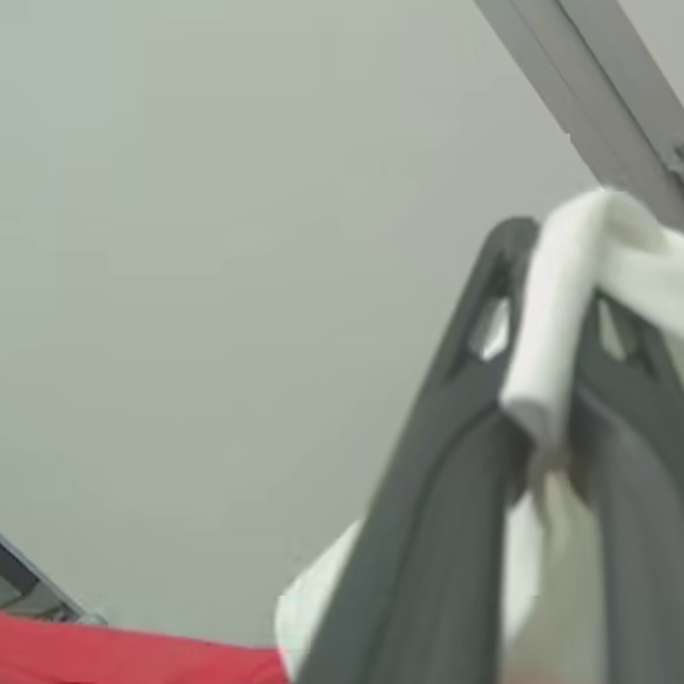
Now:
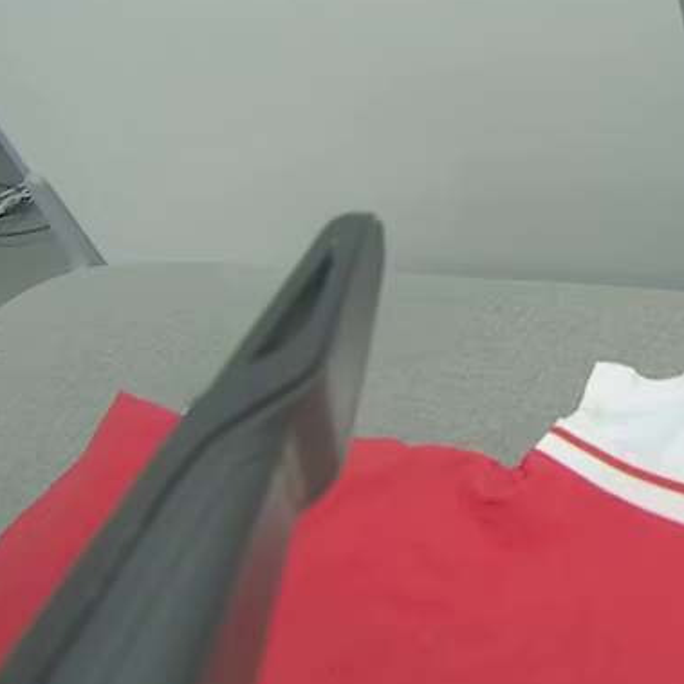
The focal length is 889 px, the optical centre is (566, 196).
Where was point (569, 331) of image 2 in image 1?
out of view
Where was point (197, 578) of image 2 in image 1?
on the gripper
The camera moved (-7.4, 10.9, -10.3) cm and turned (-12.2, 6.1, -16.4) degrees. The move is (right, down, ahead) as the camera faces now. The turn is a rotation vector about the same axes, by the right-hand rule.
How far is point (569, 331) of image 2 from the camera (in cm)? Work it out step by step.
Same point in image 1: out of view, so can't triangulate
Depth ≈ 45.6 cm
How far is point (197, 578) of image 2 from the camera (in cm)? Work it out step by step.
Same point in image 1: it moves with the camera, so can't triangulate
Depth ≈ 6.3 cm
